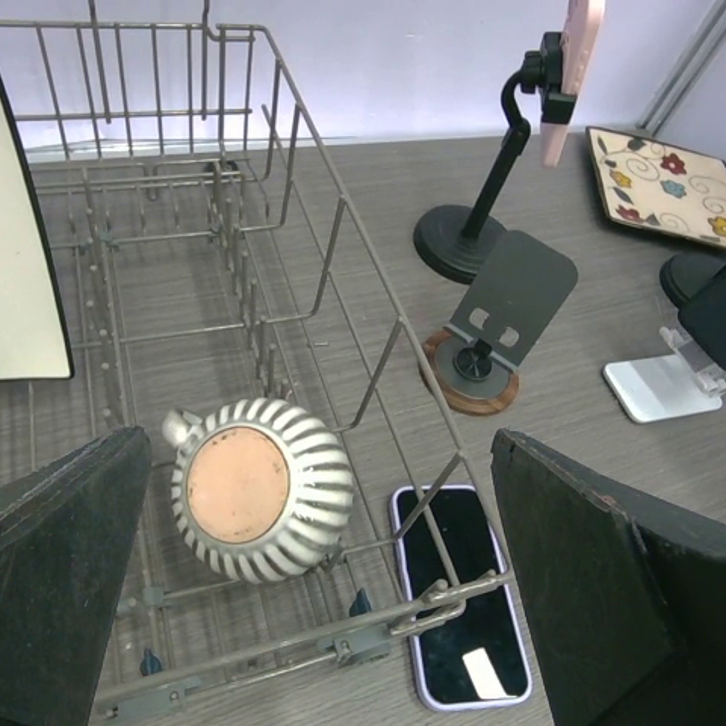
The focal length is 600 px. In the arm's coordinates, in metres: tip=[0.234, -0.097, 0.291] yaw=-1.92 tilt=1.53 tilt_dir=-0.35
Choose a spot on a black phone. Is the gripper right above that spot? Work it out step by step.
Black phone: at (471, 664)
Going straight down, the gripper lands at: (247, 662)
Offset right in the picture ≈ 0.143 m
Offset up in the picture ≈ 0.001 m
Picture right, in the arm's axes = (cos(yaw), sin(yaw)) = (cos(-1.92), sin(-1.92)) = (-0.342, -0.940)
Picture up, in the arm's axes = (-sin(yaw), cos(yaw)) = (0.940, -0.342)
Move = offset right * picture right + offset up * picture up = 0.143 * (-0.342, -0.940) + 0.001 * (0.940, -0.342) = (-0.048, -0.135) m
Target = tip + move = (0.234, -0.097) + (-0.048, -0.135) = (0.186, -0.232) m
Length of the move = sqrt((-0.048)^2 + (-0.135)^2) = 0.143 m
Lined up (within 0.02 m)? 0.143 >= 0.02, so no
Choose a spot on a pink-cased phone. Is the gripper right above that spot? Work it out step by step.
Pink-cased phone: at (581, 46)
Going straight down, the gripper lands at: (247, 662)
Offset right in the picture ≈ 0.192 m
Offset up in the picture ≈ 0.358 m
Picture right, in the arm's axes = (cos(yaw), sin(yaw)) = (cos(-1.92), sin(-1.92)) = (-0.342, -0.940)
Picture up, in the arm's axes = (-sin(yaw), cos(yaw)) = (0.940, -0.342)
Move = offset right * picture right + offset up * picture up = 0.192 * (-0.342, -0.940) + 0.358 * (0.940, -0.342) = (0.271, -0.303) m
Target = tip + move = (0.234, -0.097) + (0.271, -0.303) = (0.505, -0.400) m
Length of the move = sqrt(0.271^2 + (-0.303)^2) = 0.407 m
Lined up (within 0.02 m)? 0.407 >= 0.02, so no
